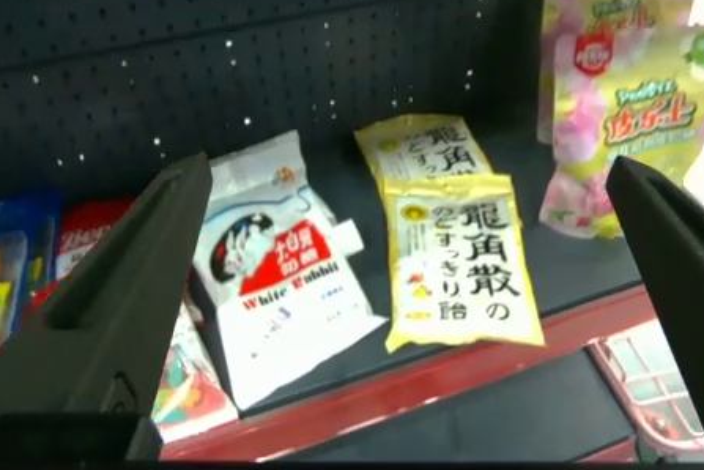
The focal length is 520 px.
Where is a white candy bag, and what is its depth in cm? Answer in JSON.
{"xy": [296, 317], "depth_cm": 42.8}
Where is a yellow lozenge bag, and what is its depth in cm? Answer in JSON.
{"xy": [463, 302], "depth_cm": 44.3}
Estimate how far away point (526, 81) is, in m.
0.643
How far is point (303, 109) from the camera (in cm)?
56.5
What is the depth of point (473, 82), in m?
0.619
